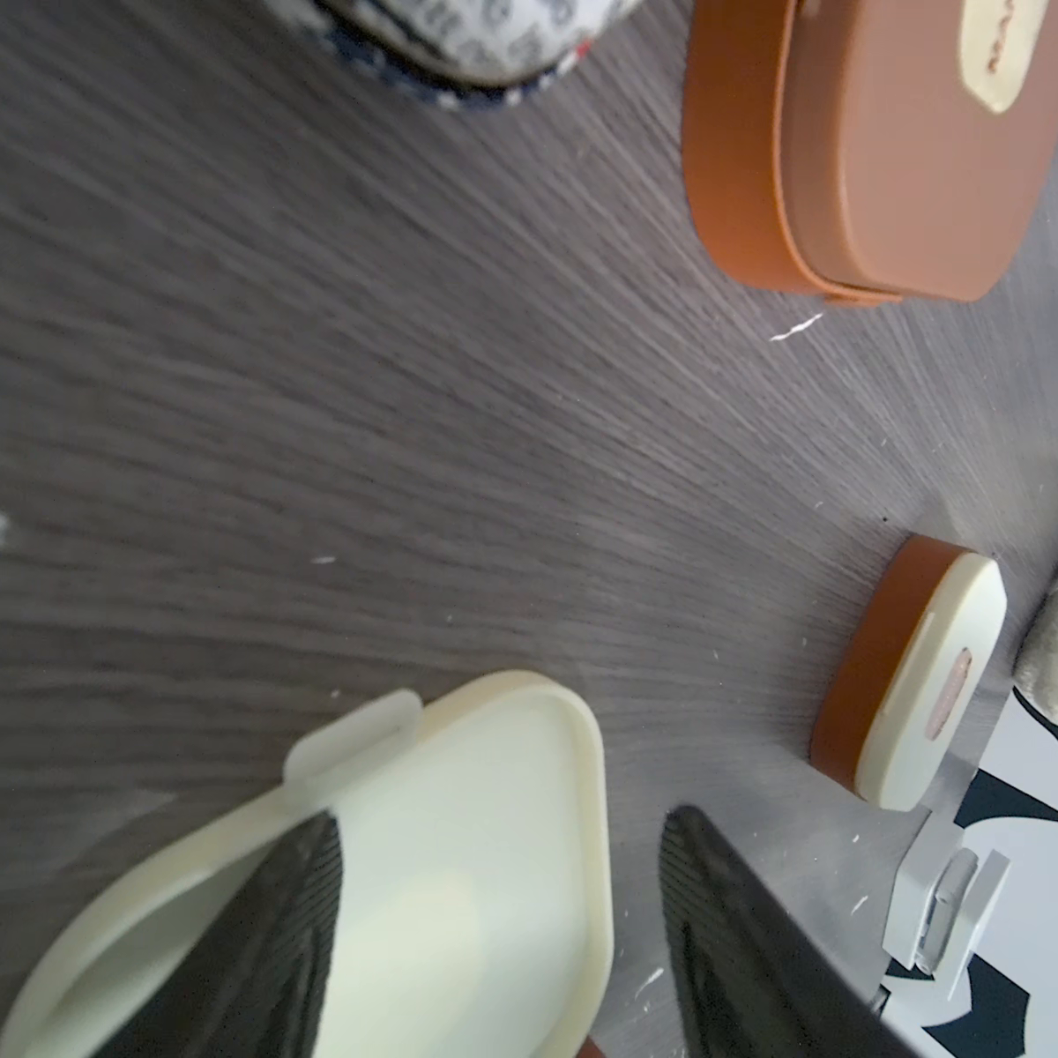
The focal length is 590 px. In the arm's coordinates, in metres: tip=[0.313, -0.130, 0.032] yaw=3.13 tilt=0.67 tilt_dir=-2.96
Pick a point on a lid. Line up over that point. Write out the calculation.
Lid: at (464, 795)
Spot straight below the gripper: (427, 778)
Gap right in the picture ≈ 0.008 m
Gap up in the picture ≈ -0.009 m
Picture right, in the arm's axes = (cos(yaw), sin(yaw)) = (cos(3.13), sin(3.13)) = (-1.000, 0.012)
Picture up, in the arm's axes = (-sin(yaw), cos(yaw)) = (-0.012, -1.000)
Move = gap right × picture right + gap up × picture up = 0.008 × (-1.000, 0.012) + (-0.009) × (-0.012, -1.000) = (-0.008, 0.009) m
New position = tip + move = (0.313, -0.130) + (-0.008, 0.009) = (0.305, -0.121) m
Distance to move = √((-0.008)² + 0.009²) = 0.012 m
Lined up already (within 0.02 m)? 0.012 < 0.02, so yes
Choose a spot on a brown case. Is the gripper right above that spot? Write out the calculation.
Brown case: at (863, 182)
Spot straight below the gripper: (427, 778)
Gap right in the picture ≈ 0.069 m
Gap up in the picture ≈ 0.094 m
Picture right, in the arm's axes = (cos(yaw), sin(yaw)) = (cos(3.13), sin(3.13)) = (-1.000, 0.012)
Picture up, in the arm's axes = (-sin(yaw), cos(yaw)) = (-0.012, -1.000)
Move = gap right × picture right + gap up × picture up = 0.069 × (-1.000, 0.012) + 0.094 × (-0.012, -1.000) = (-0.070, -0.093) m
New position = tip + move = (0.313, -0.130) + (-0.070, -0.093) = (0.243, -0.223) m
Distance to move = √((-0.070)² + (-0.093)²) = 0.116 m
Lined up (within 0.02 m)? 0.116 ≥ 0.02, so no
